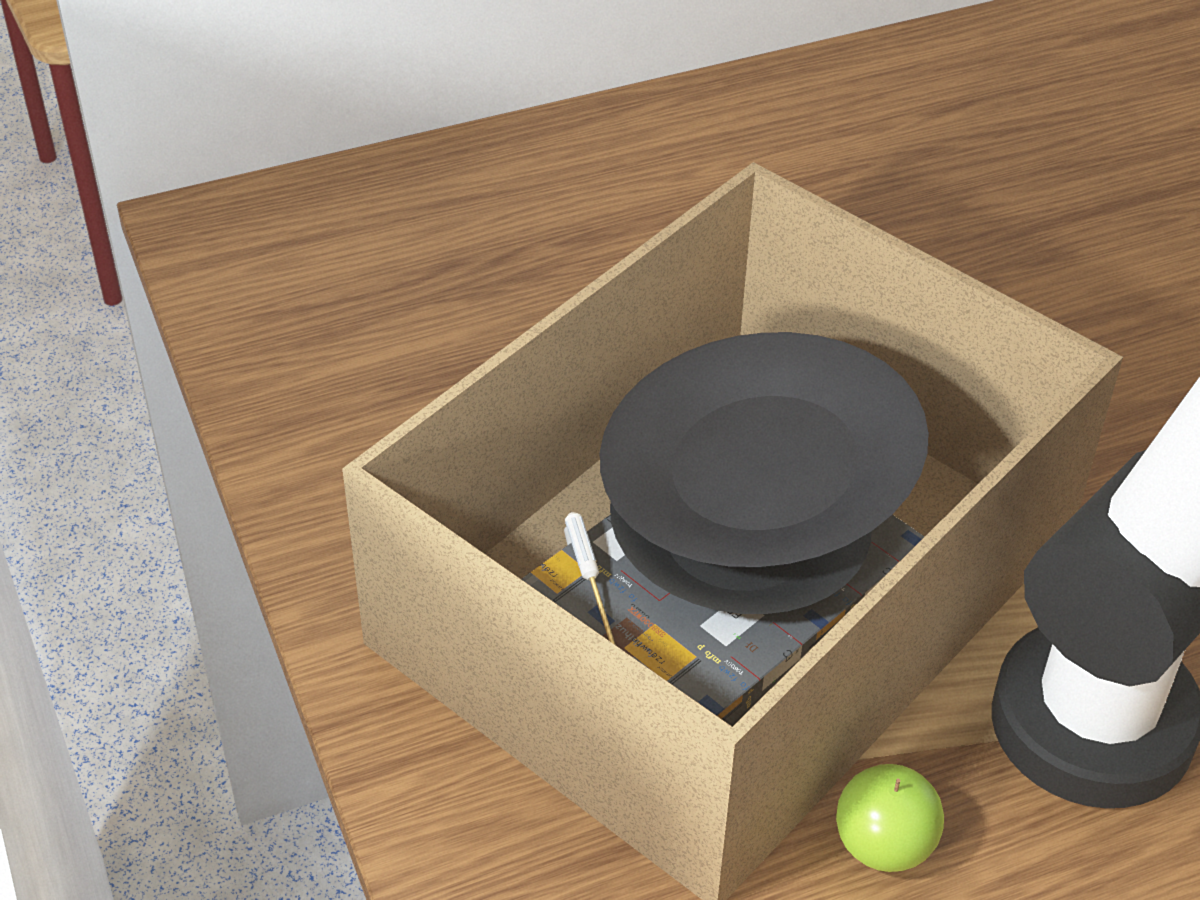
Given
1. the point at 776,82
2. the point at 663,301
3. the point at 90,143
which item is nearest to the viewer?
the point at 663,301

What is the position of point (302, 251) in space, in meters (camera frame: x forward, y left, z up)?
(1.548, 0.240, 0.160)

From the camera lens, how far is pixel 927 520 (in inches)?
53.26

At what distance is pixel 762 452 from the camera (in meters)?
1.257

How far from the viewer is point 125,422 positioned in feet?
8.906

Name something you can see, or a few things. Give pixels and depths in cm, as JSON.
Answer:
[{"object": "screwdriver", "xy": [586, 560], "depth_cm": 121.0}]

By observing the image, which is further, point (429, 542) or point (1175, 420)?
point (429, 542)

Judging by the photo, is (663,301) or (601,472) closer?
(601,472)

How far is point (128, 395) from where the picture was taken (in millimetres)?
2752

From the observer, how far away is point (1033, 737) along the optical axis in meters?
1.186

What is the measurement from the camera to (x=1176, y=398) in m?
1.445

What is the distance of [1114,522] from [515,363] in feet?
1.271

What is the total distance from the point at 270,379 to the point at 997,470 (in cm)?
57.1

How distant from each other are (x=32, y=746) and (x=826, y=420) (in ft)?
1.914

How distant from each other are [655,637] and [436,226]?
50.9cm

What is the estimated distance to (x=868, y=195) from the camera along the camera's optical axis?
1.608 metres

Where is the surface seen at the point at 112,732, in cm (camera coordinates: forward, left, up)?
(234.9, 59.6, -34.6)

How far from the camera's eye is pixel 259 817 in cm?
226.2
